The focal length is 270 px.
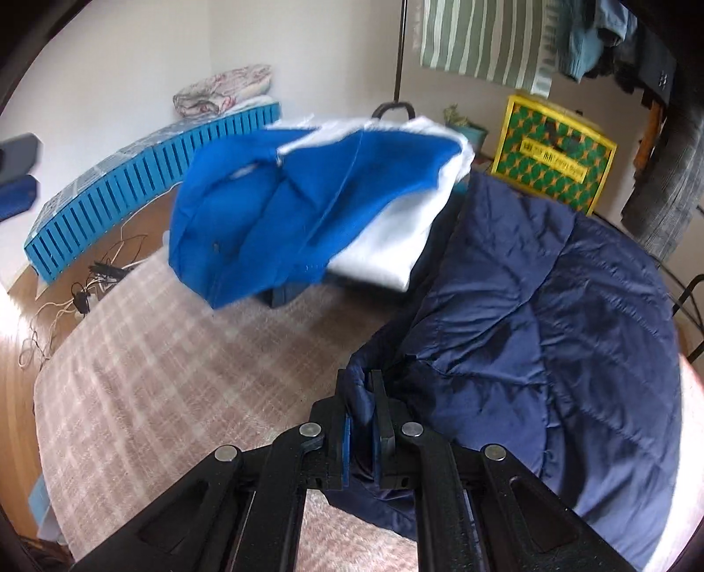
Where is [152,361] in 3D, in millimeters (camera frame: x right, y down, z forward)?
(-192, 54, 200)

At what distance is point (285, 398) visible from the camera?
0.599 ft

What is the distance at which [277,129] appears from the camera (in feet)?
1.01

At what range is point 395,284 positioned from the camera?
18.4cm

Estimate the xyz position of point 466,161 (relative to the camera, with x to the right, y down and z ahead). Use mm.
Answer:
(115, -146, 230)

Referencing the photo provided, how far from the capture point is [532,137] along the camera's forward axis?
1.723ft

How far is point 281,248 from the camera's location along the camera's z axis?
173mm

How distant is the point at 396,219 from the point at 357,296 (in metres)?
0.09

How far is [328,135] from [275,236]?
17.9 cm

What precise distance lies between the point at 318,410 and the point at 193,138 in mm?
1698

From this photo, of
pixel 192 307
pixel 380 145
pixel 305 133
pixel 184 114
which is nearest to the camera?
pixel 380 145

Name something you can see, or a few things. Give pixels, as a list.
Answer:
- navy quilted coat [550,317]

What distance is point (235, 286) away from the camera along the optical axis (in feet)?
0.63

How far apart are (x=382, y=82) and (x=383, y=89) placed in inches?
1.64

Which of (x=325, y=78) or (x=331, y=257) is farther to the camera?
(x=325, y=78)

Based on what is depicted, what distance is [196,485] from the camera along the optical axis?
1.89 inches

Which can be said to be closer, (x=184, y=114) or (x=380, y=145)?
(x=380, y=145)

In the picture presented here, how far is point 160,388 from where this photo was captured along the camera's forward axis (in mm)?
182
